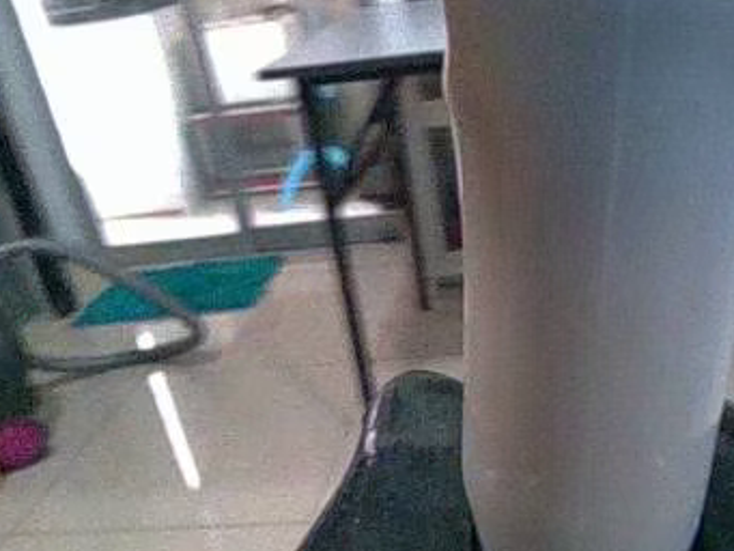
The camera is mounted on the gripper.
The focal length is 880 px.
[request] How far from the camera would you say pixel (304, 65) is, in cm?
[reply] 120.3 cm
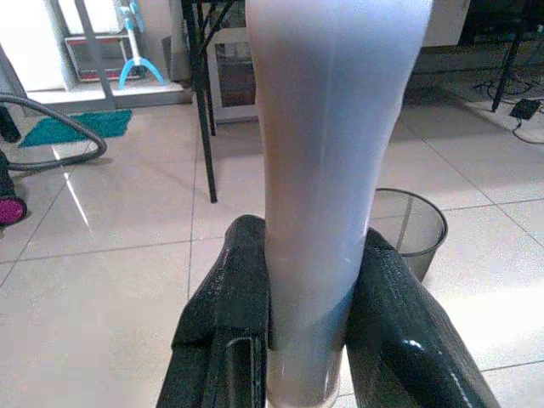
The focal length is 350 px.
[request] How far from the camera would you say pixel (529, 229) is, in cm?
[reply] 104.2 cm
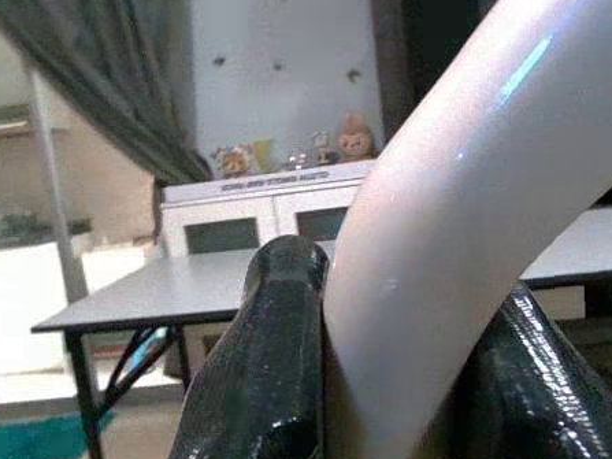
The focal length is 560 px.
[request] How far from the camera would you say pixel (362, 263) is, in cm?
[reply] 6.5 cm
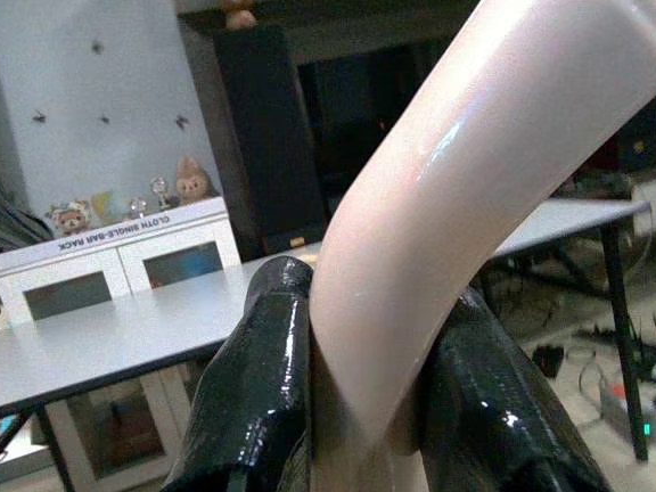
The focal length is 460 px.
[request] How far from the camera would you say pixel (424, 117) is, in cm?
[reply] 6.3 cm
